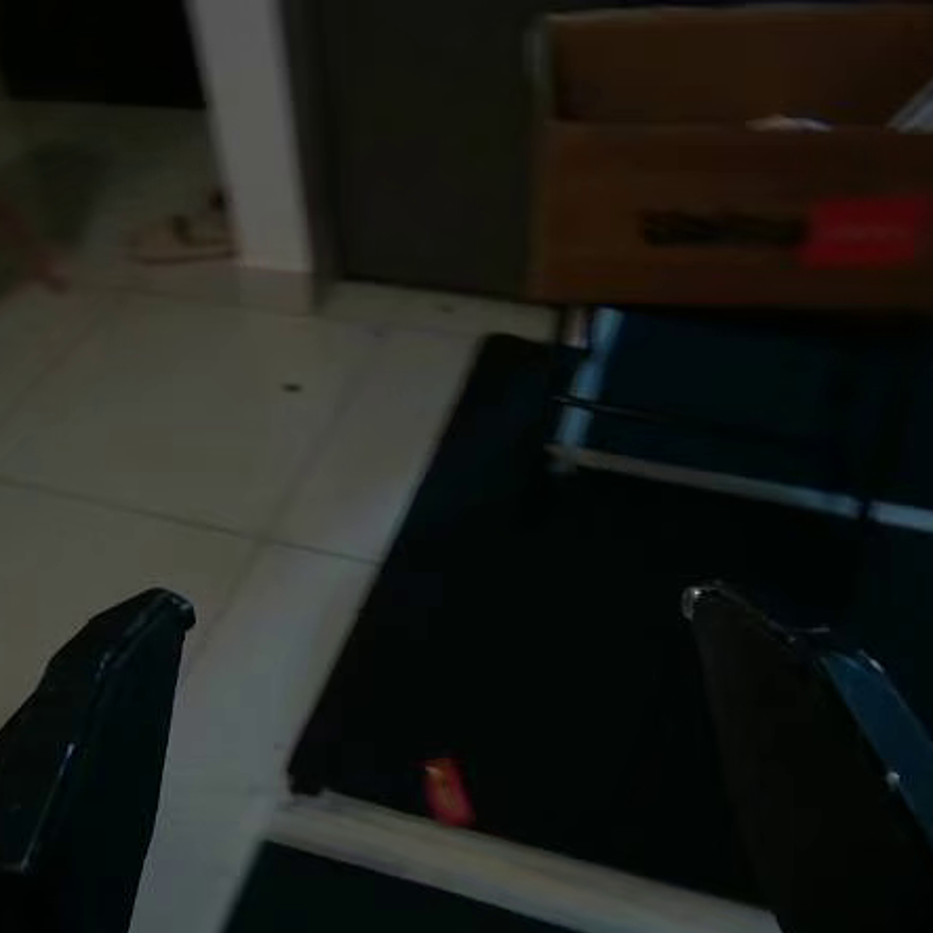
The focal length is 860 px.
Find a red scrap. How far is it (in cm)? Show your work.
Position in the image: (445, 788)
Edge pixels: (438, 760), (455, 827)
Span in the image = sqrt((455 - 438)**2 + (827 - 760)**2) = 69 px
Real span ~ 7.3 cm
Depth = focal length * real span / span in the image = 860 * 7.3 / 69 = 91.0 cm
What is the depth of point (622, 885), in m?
0.818
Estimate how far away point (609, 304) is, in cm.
84.1
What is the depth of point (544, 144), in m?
0.765
